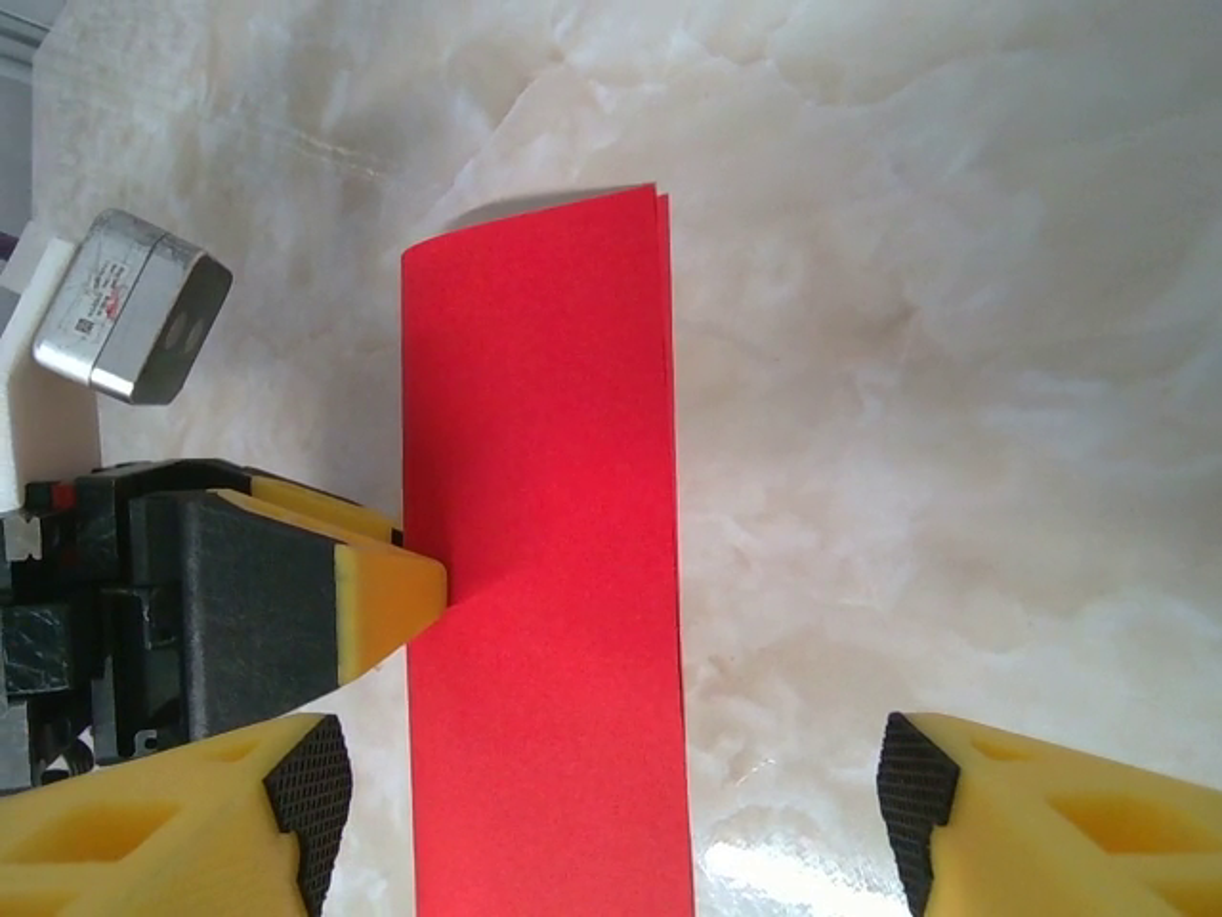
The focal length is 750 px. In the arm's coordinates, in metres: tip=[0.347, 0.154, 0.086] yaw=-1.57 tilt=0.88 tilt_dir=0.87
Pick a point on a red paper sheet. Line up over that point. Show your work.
Red paper sheet: at (548, 774)
Spot straight below the gripper: (870, 661)
Gap right in the picture: about -0.088 m
Gap up in the picture: about -0.040 m
Picture right, in the arm's axes = (cos(yaw), sin(yaw)) = (cos(-1.57), sin(-1.57)) = (0.001, -1.000)
Picture up, in the arm's axes = (-sin(yaw), cos(yaw)) = (1.000, 0.001)
Move = gap right * picture right + gap up * picture up = -0.088 * (0.001, -1.000) + (-0.040) * (1.000, 0.001) = (-0.040, 0.088) m
Goal = tip + move = (0.347, 0.154) + (-0.040, 0.088) = (0.307, 0.242) m
Length of the move = sqrt((-0.040)^2 + 0.088^2) = 0.097 m
Already lined up (within 0.02 m)? 0.097 >= 0.02, so no
